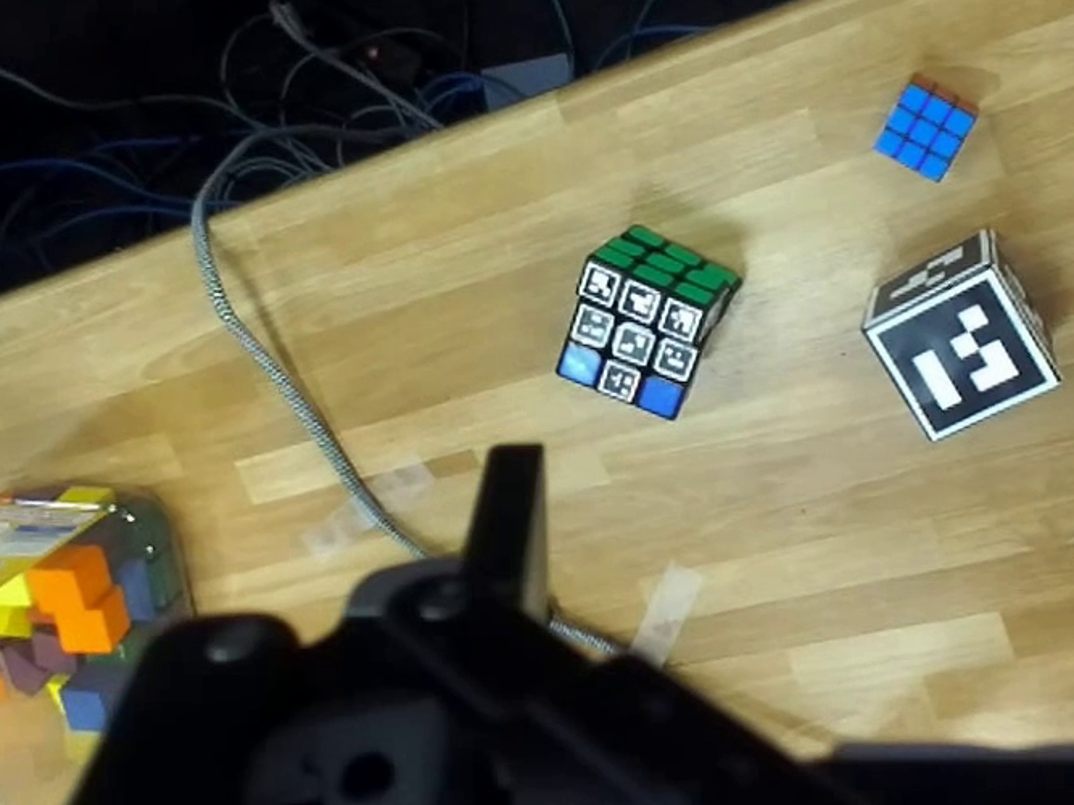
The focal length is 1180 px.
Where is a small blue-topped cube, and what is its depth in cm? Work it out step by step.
Location: (928, 127)
Edges: (905, 168), (947, 92)
Span in pixels = sqrt((947 - 905)^2 + (168 - 92)^2) = 87 px
Real span: about 3.3 cm
Depth = focal length * real span / span in pixels = 1180 * 3.3 / 87 = 44.8 cm
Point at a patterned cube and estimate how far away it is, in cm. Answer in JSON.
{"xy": [636, 330], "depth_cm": 48.9}
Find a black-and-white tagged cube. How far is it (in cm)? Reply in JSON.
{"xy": [963, 348], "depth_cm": 46.3}
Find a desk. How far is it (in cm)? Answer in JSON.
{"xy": [846, 630], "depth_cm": 58.0}
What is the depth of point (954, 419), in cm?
47.2
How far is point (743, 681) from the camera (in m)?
0.604
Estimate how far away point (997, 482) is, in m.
0.536
